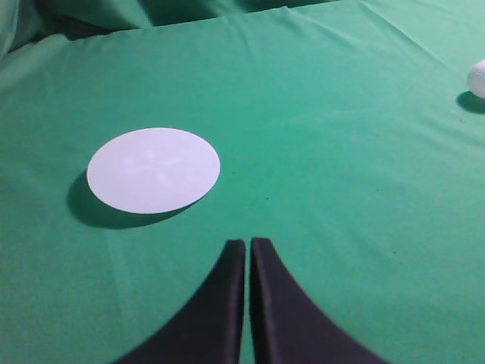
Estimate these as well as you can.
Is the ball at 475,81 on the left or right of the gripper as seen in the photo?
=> Right.
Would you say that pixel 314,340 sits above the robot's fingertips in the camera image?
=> No.
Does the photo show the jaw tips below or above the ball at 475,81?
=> Below.
